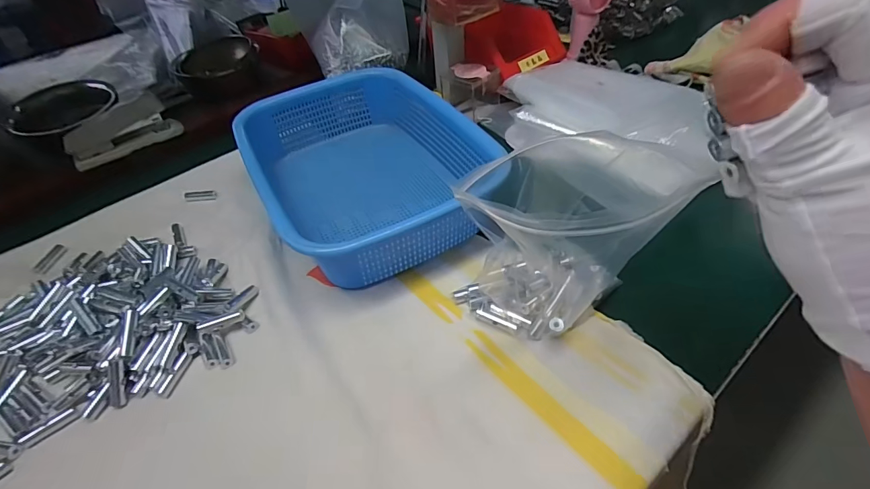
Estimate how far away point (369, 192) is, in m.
0.404
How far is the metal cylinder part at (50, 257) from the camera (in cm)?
43.1
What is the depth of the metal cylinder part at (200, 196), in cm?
48.3
